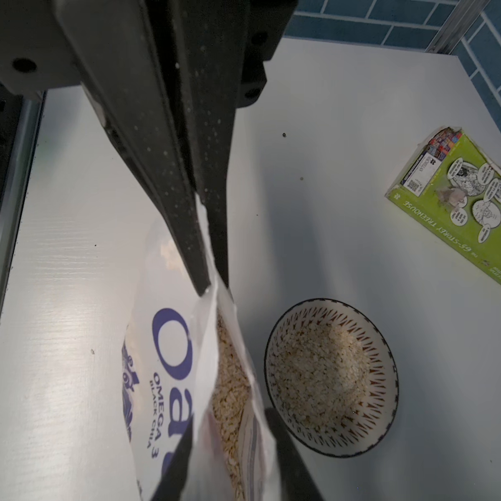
Identify whether the green book at column 473, row 208 is left or right of the gripper in the image. Tell me briefly.
My answer: right.
Could you estimate how far the green book at column 473, row 208 is from the camera? Tell me briefly.
Close to 349 mm.
